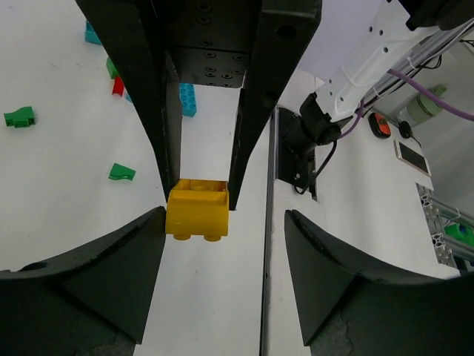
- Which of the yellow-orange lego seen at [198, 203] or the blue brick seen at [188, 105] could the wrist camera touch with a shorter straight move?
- the yellow-orange lego
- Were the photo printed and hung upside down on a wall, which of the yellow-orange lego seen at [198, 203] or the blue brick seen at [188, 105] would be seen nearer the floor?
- the blue brick
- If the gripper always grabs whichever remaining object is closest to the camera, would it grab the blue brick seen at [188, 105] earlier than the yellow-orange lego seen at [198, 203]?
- no
